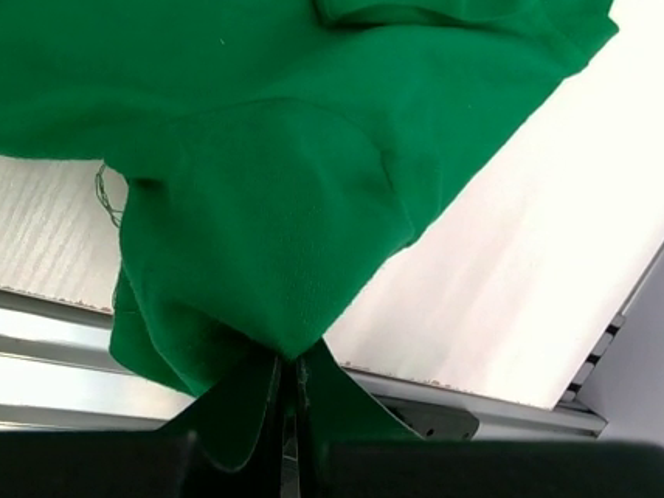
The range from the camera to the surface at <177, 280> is 13 cm.
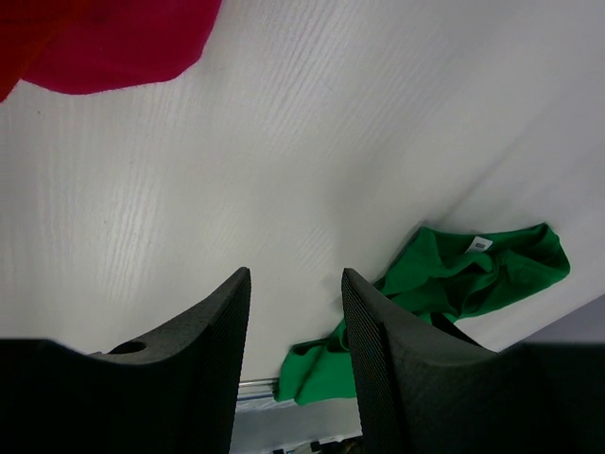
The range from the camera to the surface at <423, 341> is 8 cm.
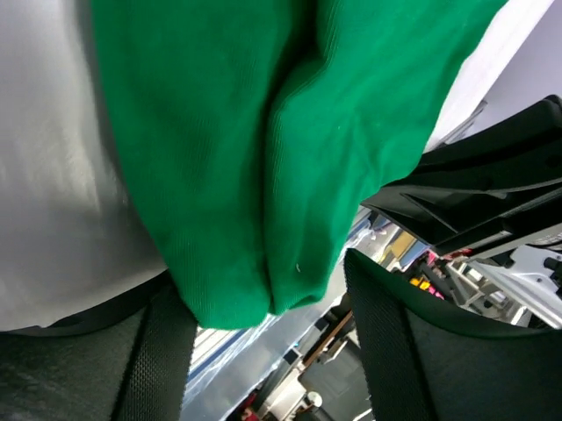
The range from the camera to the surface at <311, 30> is 9 cm.
